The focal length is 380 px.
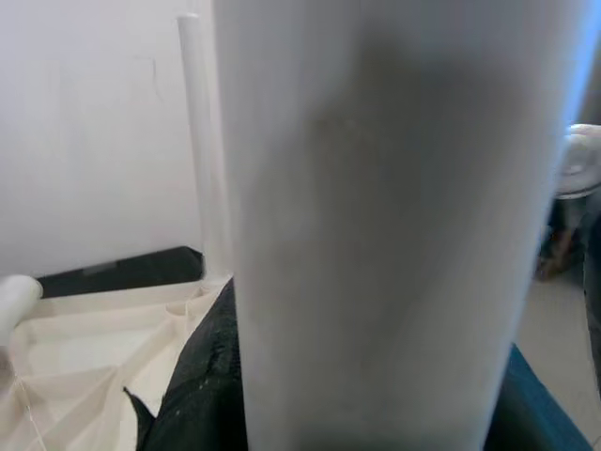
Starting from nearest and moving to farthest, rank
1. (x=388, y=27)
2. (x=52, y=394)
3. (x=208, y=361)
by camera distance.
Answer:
(x=388, y=27)
(x=208, y=361)
(x=52, y=394)

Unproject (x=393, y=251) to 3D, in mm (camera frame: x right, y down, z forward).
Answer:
(12, 4, 54)

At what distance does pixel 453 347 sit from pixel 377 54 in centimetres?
4.4

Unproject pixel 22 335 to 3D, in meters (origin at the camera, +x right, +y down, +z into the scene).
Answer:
(-0.364, 0.142, 0.491)

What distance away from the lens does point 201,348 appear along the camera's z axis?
0.221 ft

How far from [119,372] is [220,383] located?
438 millimetres

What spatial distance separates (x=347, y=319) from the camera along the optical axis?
0.057 m

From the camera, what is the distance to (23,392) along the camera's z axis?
0.402 m

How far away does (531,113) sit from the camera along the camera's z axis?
0.050 metres

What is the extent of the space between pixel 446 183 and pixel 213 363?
0.047 metres

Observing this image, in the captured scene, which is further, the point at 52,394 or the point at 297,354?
the point at 52,394

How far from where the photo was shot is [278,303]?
60 mm

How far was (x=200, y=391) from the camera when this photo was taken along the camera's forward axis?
0.061 meters

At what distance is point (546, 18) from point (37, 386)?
51.9 centimetres

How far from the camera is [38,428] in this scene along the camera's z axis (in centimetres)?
36.1

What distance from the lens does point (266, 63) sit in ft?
0.165

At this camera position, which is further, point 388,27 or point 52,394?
point 52,394
